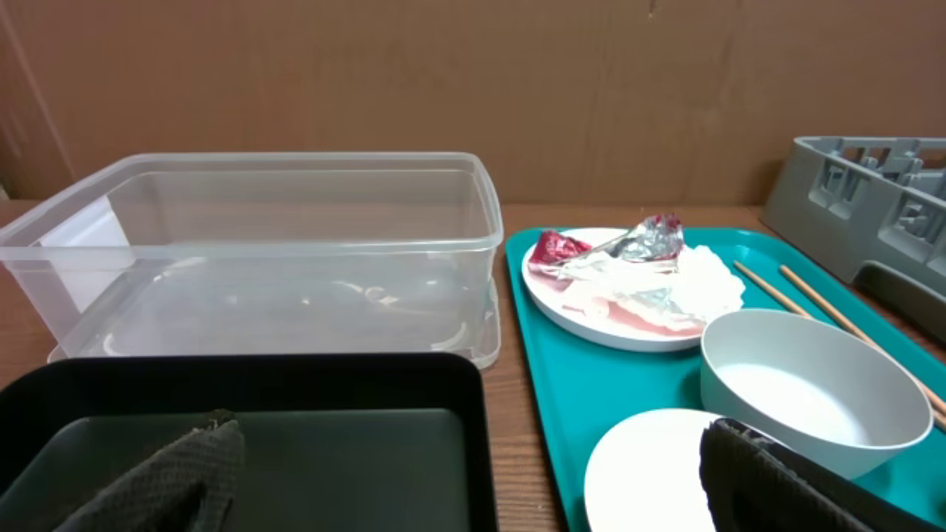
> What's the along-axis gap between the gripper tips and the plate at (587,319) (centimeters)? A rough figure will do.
24 cm
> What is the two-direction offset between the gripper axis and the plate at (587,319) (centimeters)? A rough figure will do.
9 cm right, 13 cm down
